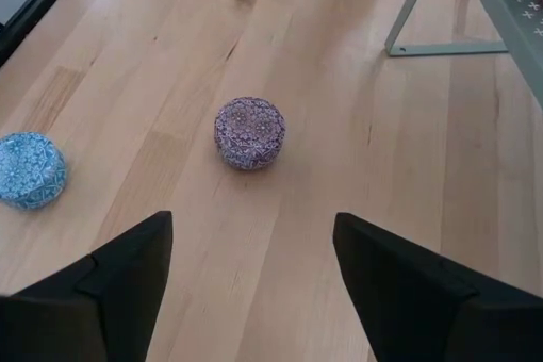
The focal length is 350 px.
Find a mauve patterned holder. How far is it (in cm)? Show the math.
Pixel: (248, 133)
Opposite edges: (250, 97), (250, 169)
Size in the image = 169 - 97 = 72 px
True size ≈ 6.4 cm
Distance from the camera = focal length * true size / size in the image = 350 * 6.4 / 72 = 31.1 cm
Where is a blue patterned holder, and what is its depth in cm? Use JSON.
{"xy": [20, 168], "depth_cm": 27.0}
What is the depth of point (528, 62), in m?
0.21
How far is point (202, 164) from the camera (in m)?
0.32
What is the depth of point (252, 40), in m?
0.39
